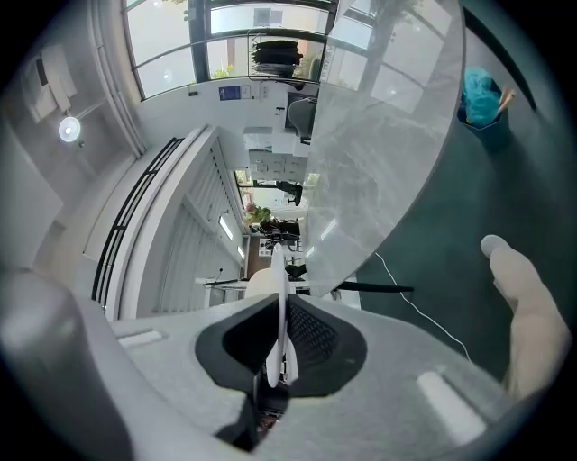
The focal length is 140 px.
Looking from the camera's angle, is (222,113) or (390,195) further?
(222,113)

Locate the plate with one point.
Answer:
(281, 296)

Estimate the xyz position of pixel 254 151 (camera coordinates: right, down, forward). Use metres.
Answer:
(-0.761, -1.846, 2.931)

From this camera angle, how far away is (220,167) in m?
3.62

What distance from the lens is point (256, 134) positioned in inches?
104.06

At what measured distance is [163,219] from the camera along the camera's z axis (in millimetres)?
1429

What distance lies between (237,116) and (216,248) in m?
3.57

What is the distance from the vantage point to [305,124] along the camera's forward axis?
140.7cm

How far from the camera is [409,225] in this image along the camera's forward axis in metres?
0.78

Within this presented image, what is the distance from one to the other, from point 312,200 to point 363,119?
1.505ft

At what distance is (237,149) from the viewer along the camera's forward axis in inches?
127.08

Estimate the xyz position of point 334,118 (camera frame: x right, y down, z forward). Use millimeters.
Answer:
(169, -397, 393)

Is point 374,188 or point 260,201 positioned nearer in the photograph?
point 374,188

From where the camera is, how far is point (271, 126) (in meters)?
2.75

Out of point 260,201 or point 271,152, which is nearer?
point 271,152

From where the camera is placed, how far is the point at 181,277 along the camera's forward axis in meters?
2.14

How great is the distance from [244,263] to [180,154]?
5.07m

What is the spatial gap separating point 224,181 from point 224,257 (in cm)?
262.5
